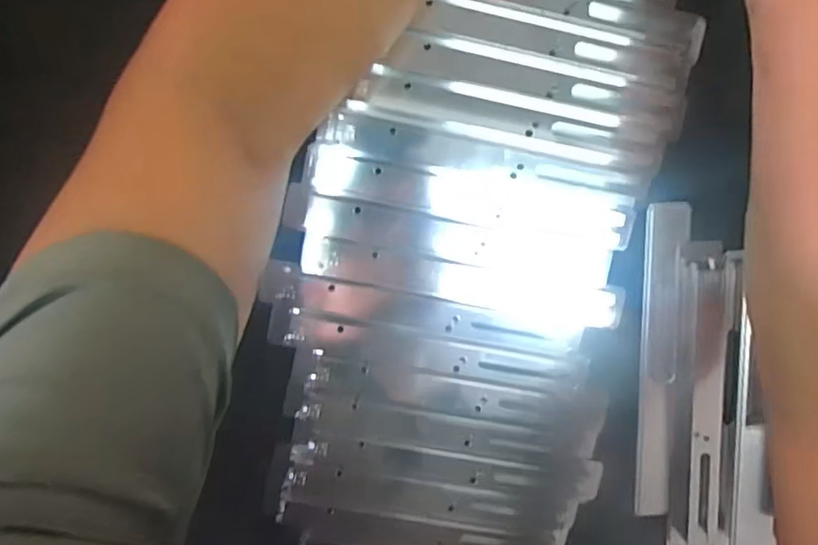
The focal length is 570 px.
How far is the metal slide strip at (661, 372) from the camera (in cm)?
37.2
